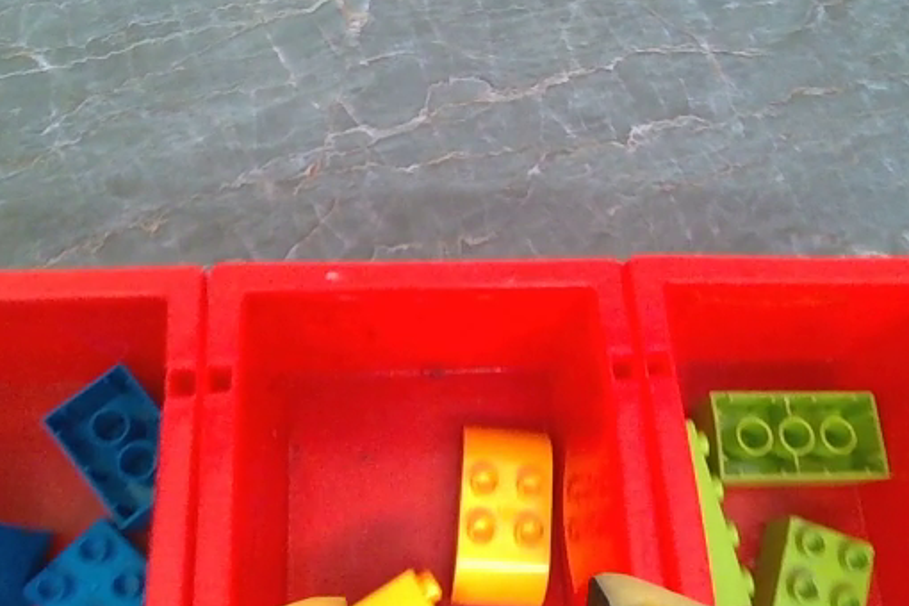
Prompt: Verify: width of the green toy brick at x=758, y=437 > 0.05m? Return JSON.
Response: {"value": false}

